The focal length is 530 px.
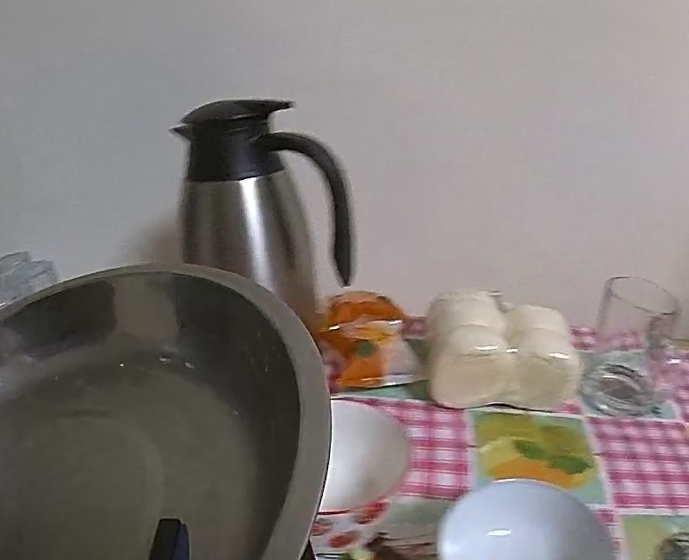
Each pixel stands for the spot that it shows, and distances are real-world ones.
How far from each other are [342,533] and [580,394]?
1.046 ft

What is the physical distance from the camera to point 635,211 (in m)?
0.590

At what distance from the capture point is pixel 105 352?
0.208 metres

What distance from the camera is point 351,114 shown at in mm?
592

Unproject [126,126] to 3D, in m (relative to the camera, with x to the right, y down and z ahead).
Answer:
(-0.262, -0.206, 0.614)

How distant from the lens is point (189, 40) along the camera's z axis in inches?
22.52

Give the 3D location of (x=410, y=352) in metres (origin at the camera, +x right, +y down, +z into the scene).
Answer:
(0.064, 0.068, 0.508)

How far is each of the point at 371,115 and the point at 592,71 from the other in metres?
0.274

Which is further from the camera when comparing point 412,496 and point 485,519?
point 412,496

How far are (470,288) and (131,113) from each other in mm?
468

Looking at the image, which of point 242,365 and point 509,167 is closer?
point 242,365

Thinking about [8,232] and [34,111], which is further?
[8,232]

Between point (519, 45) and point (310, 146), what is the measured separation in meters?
0.311

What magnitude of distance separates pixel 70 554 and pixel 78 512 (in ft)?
0.054

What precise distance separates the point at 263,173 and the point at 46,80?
39.8 cm

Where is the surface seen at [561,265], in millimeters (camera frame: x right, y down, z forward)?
(271, -29, 626)

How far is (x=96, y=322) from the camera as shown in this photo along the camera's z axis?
21.1cm

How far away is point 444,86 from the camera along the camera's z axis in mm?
571

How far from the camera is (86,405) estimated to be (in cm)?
19.1

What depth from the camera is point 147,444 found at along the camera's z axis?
0.168 meters

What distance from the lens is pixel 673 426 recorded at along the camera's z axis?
448mm

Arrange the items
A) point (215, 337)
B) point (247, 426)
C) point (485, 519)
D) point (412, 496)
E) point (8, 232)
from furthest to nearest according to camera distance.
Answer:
1. point (8, 232)
2. point (412, 496)
3. point (485, 519)
4. point (215, 337)
5. point (247, 426)

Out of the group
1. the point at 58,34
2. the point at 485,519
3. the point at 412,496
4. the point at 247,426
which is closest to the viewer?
the point at 247,426
